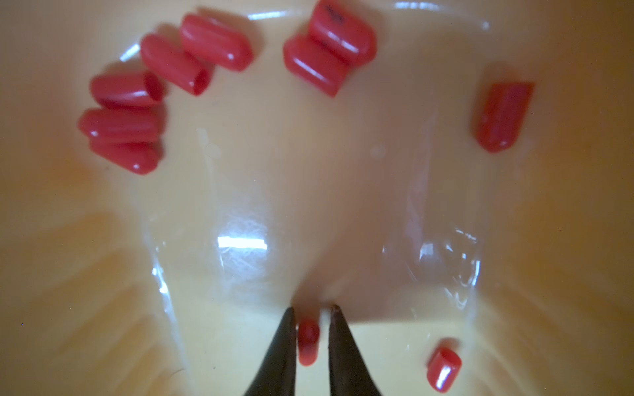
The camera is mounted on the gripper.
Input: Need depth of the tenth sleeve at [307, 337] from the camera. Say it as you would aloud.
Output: ten centimetres
